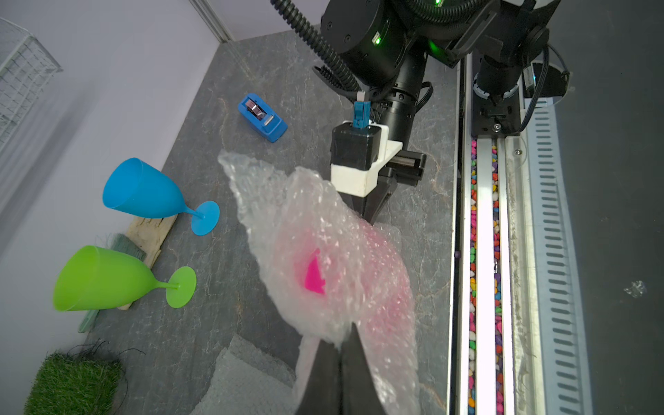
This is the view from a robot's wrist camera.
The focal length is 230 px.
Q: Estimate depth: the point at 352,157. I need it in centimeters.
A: About 16.8 cm
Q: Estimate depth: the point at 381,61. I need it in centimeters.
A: About 19.2 cm
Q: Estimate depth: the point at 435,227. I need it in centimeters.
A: About 36.4 cm
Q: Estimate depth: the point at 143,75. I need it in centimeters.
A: About 59.4 cm
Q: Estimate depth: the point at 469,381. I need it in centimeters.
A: About 29.2 cm
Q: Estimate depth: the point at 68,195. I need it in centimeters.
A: About 49.9 cm
